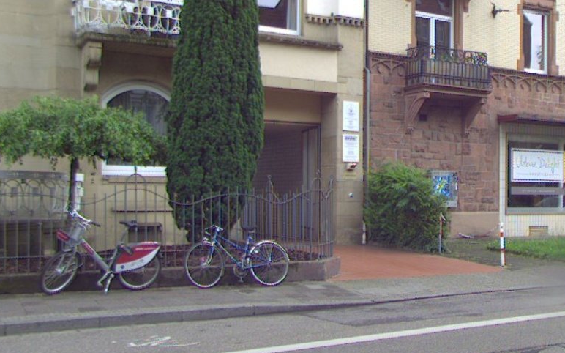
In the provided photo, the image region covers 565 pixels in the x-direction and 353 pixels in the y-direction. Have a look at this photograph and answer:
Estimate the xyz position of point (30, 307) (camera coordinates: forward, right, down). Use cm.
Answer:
(907, -298, 151)

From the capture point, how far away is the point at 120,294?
33.6 ft

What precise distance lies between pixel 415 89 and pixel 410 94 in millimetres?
177

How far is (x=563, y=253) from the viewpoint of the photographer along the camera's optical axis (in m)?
15.4

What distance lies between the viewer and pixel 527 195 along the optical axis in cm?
2674

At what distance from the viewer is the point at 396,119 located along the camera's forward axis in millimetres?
20099

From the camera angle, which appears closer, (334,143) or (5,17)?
(5,17)

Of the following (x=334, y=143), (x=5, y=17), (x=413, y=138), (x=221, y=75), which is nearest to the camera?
(x=221, y=75)

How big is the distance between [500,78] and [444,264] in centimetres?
977

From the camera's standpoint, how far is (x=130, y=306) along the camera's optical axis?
30.2 ft

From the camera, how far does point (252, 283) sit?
37.3ft

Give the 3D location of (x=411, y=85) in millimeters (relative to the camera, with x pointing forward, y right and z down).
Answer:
(19753, 3606, -2437)

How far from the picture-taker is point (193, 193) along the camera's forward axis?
12118 millimetres

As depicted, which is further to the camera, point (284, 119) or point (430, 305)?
point (284, 119)

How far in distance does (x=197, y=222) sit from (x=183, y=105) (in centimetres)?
185

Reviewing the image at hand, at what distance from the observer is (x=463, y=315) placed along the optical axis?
8.69m

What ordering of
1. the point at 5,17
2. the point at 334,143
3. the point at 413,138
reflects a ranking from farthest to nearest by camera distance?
the point at 413,138, the point at 334,143, the point at 5,17

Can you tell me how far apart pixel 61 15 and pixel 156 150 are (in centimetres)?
477

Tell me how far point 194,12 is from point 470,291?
6212 mm

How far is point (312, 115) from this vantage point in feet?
64.9

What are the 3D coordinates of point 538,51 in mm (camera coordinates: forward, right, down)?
(23028, 8455, -3967)

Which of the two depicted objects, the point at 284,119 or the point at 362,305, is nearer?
the point at 362,305

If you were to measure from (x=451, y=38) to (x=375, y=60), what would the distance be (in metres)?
2.90
